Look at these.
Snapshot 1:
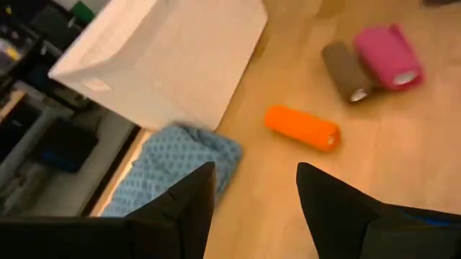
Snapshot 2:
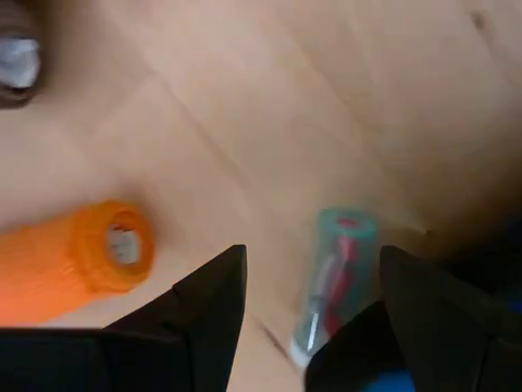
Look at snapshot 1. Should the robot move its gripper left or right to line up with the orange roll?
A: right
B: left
A: right

